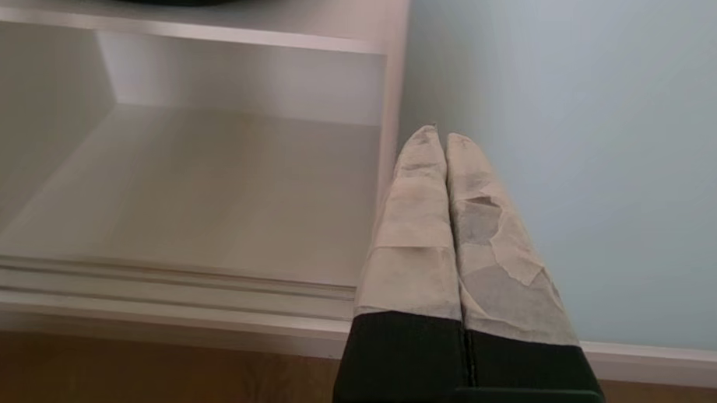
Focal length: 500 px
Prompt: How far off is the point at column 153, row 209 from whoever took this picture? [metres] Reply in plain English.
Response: The distance between the lens and the point at column 153, row 209 is 0.974 metres.

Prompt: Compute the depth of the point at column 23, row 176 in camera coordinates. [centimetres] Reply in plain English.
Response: The point at column 23, row 176 has a depth from the camera of 94.4 centimetres.

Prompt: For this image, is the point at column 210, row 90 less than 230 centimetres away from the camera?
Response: Yes

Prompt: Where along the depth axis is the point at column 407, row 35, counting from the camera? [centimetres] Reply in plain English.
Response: The point at column 407, row 35 lies at roughly 47.5 centimetres from the camera.

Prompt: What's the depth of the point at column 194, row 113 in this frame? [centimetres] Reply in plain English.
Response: The point at column 194, row 113 sits 119.0 centimetres from the camera.

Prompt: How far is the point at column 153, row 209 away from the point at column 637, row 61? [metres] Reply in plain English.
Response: The real-world distance between the point at column 153, row 209 and the point at column 637, row 61 is approximately 0.838 metres.

